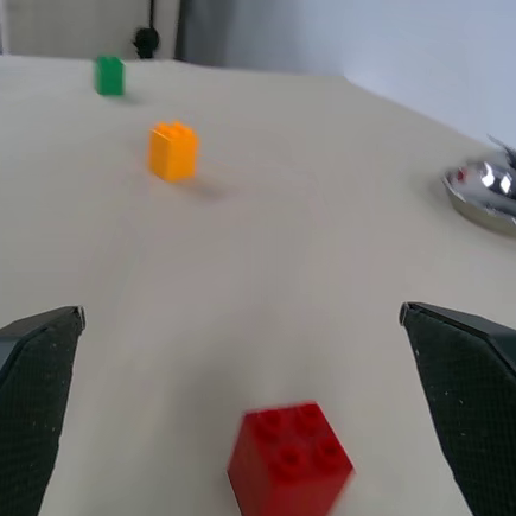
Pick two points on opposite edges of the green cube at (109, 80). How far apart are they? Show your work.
True span ≈ 4.5 cm
Edges: (109, 57), (109, 95)
Apparent span = 95 - 57 = 38 px
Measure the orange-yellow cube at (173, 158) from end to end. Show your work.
True span ≈ 4.7 cm
Edges: (173, 123), (173, 180)
Apparent span = 180 - 123 = 57 px
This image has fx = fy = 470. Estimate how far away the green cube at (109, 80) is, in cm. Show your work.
Depth = focal length × true span / apparent span = 470 × 4.5 / 38 = 55.7 cm
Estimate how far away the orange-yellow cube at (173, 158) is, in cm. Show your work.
Depth = focal length × true span / apparent span = 470 × 4.7 / 57 = 38.8 cm
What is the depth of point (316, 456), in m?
0.157
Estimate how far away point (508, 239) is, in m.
0.414
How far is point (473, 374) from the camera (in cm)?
7.6
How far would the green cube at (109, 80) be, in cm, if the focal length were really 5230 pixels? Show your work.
Depth = focal length × true span / apparent span = 5230 × 4.5 / 38 = 619.3 cm
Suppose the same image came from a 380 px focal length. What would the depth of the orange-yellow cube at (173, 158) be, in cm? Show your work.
Depth = focal length × true span / apparent span = 380 × 4.7 / 57 = 31.3 cm
